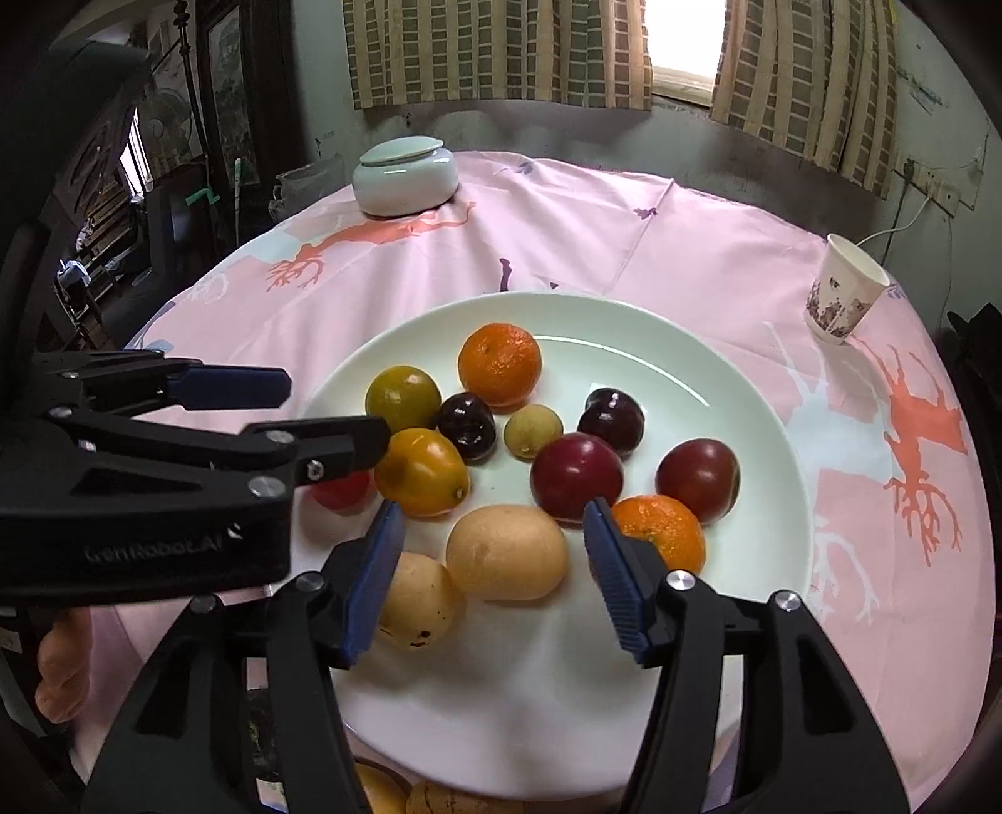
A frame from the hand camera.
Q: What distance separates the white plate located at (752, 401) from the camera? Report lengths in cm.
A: 17.5
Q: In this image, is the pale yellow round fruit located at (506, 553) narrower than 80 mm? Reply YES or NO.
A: YES
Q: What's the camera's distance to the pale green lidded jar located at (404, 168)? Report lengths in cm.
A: 37.8
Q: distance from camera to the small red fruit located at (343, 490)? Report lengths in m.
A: 0.157
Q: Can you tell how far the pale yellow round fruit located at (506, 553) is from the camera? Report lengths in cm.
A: 12.5
